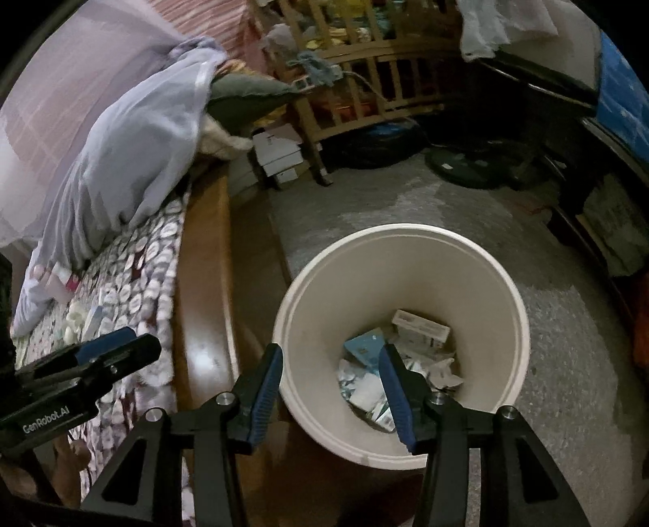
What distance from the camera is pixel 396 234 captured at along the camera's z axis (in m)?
0.30

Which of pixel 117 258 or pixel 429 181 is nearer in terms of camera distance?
pixel 117 258

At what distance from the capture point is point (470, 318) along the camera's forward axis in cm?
31.1

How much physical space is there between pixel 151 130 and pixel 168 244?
16.9 centimetres

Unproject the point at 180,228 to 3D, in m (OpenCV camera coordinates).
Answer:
(-0.196, -0.078, 0.288)

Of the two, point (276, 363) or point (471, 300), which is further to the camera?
point (471, 300)

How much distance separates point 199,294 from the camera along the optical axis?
0.699 feet

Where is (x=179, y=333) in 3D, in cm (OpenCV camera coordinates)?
(-13.4, 4.2, 19.6)

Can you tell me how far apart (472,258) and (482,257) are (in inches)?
0.57

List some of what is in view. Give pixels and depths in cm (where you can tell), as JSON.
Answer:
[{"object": "pale grey cover", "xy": [122, 162]}, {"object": "cream bin", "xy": [406, 275], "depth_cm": 35.0}, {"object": "collected trash", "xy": [366, 348], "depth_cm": 40.0}, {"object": "grey floor", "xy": [568, 365]}]

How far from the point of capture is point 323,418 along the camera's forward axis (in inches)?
9.02

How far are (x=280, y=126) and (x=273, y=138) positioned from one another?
5.32 inches

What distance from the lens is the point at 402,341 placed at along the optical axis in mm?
439

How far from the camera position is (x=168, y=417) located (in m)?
0.07

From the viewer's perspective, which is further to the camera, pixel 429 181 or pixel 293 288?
pixel 429 181

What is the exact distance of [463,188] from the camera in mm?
786

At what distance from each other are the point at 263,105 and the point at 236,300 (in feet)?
1.10

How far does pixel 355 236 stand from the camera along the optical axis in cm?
29.9
